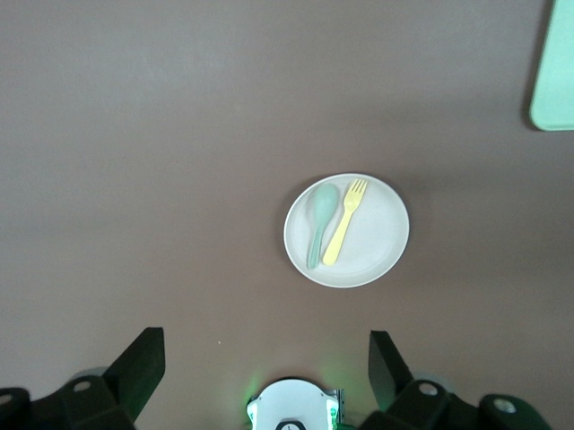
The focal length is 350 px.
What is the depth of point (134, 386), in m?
0.122
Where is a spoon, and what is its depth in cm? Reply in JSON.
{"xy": [326, 196], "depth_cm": 53.9}
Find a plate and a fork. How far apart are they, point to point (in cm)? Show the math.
Plate: pixel (373, 246), depth ≈ 58.5 cm
Fork: pixel (355, 193), depth ≈ 54.7 cm
Offset across the image ≈ 9.5 cm
Depth offset = 58.5 − 54.7 = 3.8 cm
Total distance = √(offset across the image² + depth offset²) = √(9.5² + 3.8²) = 10.2 cm
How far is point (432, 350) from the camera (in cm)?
67.0
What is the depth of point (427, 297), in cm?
62.7
